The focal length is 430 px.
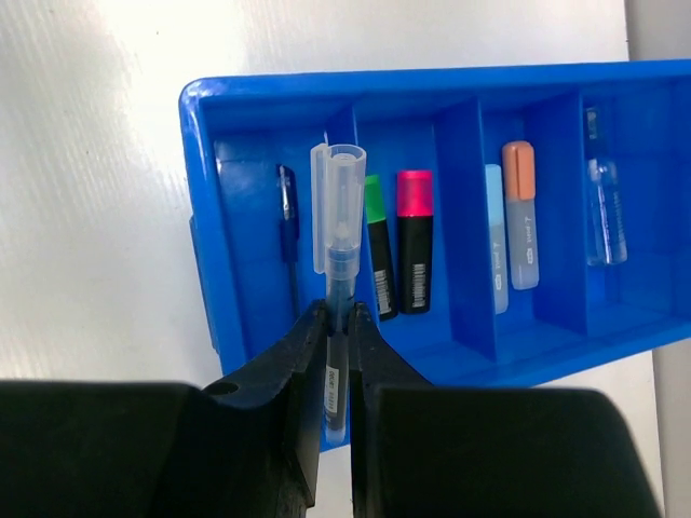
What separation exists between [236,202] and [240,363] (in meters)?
0.113

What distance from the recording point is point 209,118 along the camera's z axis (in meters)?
0.226

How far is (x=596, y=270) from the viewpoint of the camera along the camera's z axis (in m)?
0.375

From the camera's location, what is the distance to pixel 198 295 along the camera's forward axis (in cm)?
28.2

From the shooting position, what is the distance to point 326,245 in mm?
123

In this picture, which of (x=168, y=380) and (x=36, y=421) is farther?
(x=168, y=380)

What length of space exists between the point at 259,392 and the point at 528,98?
29.0 centimetres

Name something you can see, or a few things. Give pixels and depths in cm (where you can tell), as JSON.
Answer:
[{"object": "clear-capped pen", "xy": [337, 210]}, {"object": "pink highlighter", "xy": [412, 239], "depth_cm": 30.4}, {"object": "dark pen", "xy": [288, 216], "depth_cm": 28.5}, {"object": "green highlighter", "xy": [378, 243], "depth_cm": 29.7}, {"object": "orange marker", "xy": [520, 210], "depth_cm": 33.1}, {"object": "clear bottle", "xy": [604, 206]}]

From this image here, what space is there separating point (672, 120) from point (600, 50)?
98 millimetres

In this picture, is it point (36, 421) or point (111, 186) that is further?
point (111, 186)

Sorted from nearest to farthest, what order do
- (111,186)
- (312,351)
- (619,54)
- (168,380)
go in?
1. (312,351)
2. (111,186)
3. (168,380)
4. (619,54)

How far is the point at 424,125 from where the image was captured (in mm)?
312

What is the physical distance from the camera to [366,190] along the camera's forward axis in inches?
11.37

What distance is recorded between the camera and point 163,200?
0.268 m

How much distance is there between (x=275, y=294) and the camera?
11.61 inches

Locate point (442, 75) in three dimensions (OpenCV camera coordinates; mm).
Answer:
(47, -98, 228)

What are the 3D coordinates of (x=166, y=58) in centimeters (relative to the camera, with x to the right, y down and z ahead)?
(-11.6, -12.2, 25.9)
